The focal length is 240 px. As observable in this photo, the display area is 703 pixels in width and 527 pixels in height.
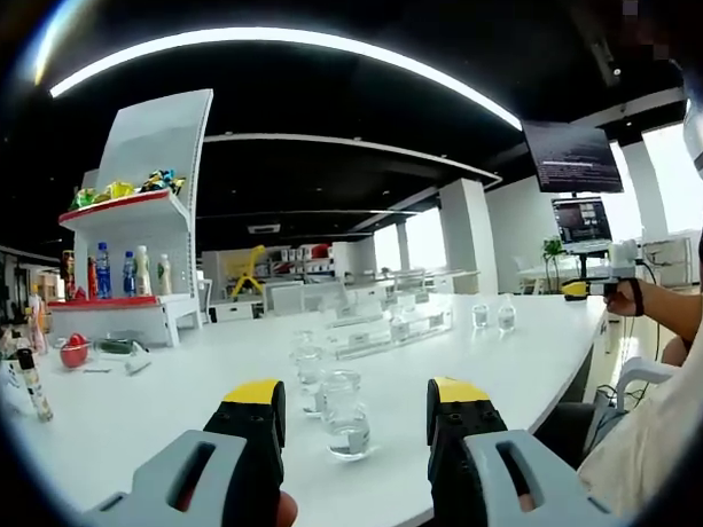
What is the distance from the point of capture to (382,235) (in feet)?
19.973

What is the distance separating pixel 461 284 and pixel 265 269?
4651 millimetres

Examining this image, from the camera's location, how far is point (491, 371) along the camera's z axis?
0.318m

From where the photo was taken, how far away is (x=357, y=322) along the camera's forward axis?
55.4 centimetres

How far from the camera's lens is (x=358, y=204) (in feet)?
18.134

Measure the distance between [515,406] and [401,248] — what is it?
19.250 ft

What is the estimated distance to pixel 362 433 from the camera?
0.187m

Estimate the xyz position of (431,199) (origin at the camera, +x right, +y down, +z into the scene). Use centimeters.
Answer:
(190.5, -151.5, 542.3)

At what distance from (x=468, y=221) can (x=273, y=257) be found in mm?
4631

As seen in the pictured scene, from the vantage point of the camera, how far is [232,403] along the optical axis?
80mm

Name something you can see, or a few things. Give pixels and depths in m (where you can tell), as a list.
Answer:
- clear reagent rack (388, 331)
- white bench (187, 403): 0.276 m

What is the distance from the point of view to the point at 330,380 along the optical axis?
0.202 m

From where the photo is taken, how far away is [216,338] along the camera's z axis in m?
0.754

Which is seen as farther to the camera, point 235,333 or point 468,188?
point 468,188

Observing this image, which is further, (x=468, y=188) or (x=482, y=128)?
(x=468, y=188)

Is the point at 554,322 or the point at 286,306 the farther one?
the point at 286,306

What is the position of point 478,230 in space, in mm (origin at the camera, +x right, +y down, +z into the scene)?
(2487, -642, 4262)

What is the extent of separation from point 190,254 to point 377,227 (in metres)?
5.510
